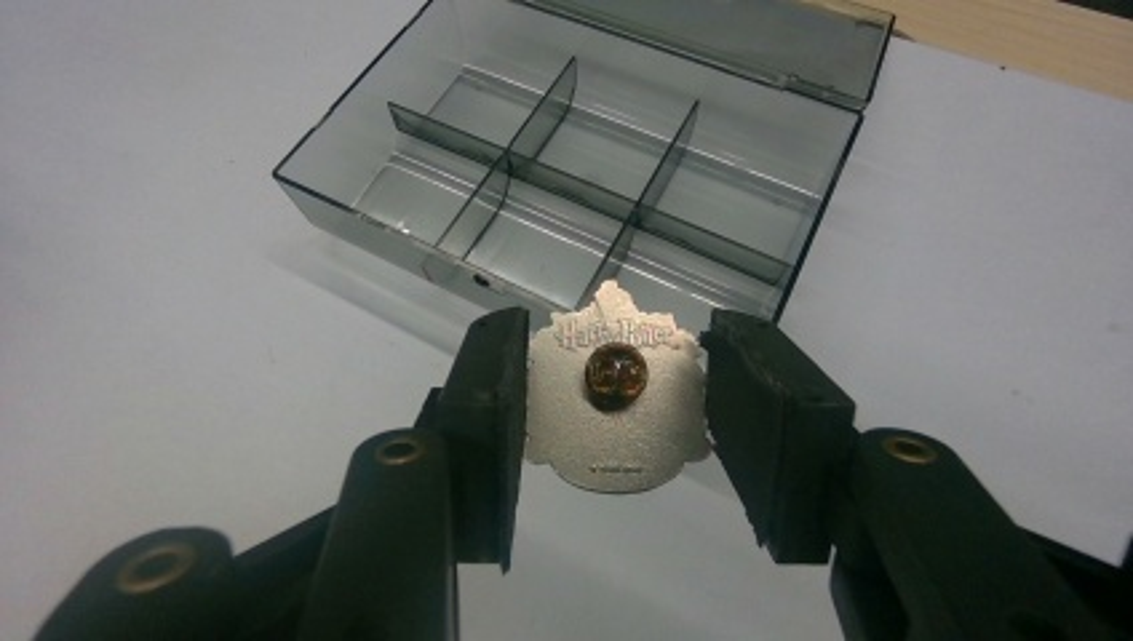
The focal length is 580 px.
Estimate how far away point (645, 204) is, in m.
0.22
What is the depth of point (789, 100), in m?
0.27
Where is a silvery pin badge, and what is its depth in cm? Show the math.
Position in the image: (615, 375)
Endpoints: (618, 289), (618, 492)
Apparent size = 492 - 289 = 203 px
True size ~ 3.4 cm
Distance = focal length * true size / apparent size = 580 * 3.4 / 203 = 9.7 cm
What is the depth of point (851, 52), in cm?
28.2
